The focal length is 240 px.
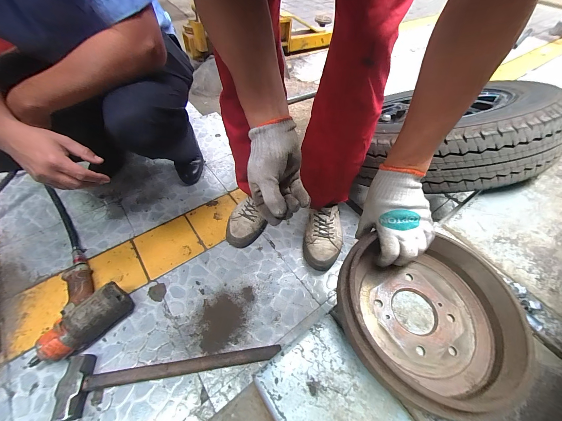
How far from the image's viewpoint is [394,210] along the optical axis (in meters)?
0.377

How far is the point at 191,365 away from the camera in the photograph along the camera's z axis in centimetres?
48.8

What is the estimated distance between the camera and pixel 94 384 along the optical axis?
1.463 feet

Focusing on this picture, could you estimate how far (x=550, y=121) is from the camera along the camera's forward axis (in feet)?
1.562

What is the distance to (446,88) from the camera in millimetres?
306

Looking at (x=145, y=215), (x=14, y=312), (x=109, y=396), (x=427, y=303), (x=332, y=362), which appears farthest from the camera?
(x=145, y=215)

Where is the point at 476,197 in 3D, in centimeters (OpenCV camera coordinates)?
(45.4, -2.9, 56.0)

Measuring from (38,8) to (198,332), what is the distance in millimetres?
643

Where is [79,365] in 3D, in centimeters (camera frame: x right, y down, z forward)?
(-38.4, 29.5, 45.7)

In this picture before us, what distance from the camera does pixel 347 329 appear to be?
12.90 inches

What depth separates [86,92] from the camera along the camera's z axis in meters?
0.460

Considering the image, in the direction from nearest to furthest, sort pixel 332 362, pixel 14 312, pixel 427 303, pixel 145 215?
pixel 332 362, pixel 427 303, pixel 14 312, pixel 145 215

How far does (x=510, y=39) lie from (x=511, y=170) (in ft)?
1.170

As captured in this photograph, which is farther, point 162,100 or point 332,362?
point 162,100

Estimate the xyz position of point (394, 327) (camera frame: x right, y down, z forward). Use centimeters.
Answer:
(17.5, 18.2, 37.1)

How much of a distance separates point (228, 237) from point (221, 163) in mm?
339

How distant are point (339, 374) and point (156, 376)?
14.46 inches

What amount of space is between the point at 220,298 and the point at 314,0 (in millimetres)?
2608

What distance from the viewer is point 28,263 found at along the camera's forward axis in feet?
1.913

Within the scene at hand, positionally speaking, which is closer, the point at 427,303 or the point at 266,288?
the point at 427,303

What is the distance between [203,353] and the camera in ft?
1.700

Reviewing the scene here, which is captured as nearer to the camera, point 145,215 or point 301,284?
point 301,284

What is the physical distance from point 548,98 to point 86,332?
3.578 ft
